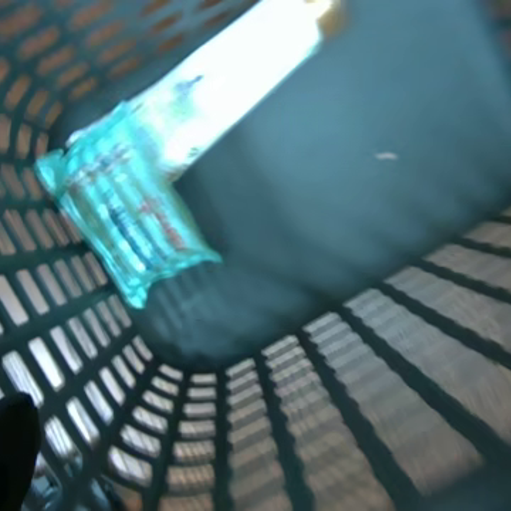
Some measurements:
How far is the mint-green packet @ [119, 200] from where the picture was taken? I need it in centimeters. 31.5
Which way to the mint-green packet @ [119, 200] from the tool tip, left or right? left
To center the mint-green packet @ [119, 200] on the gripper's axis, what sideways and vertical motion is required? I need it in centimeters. left: 10.5, down: 3.2
